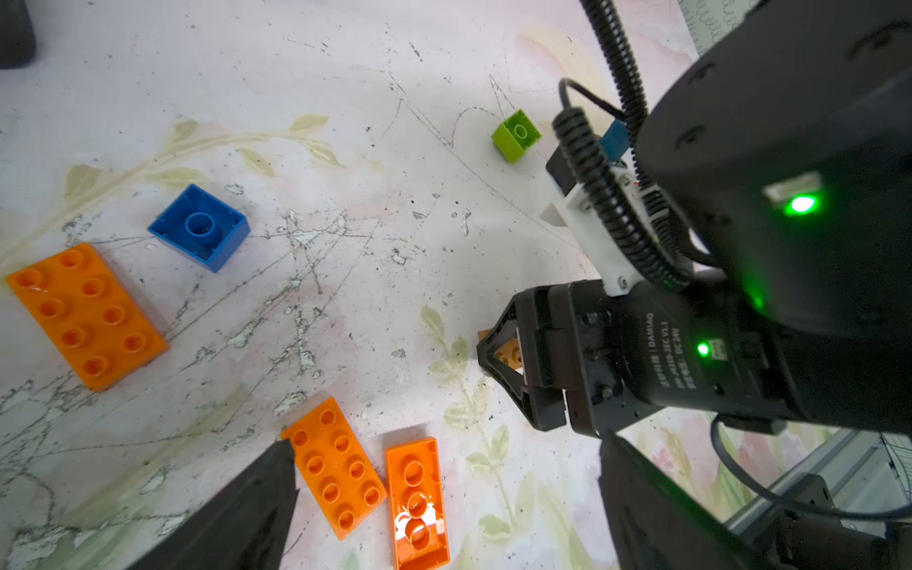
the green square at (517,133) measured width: 1.6 in
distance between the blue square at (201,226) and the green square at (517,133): 10.0 in
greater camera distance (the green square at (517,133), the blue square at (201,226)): the green square
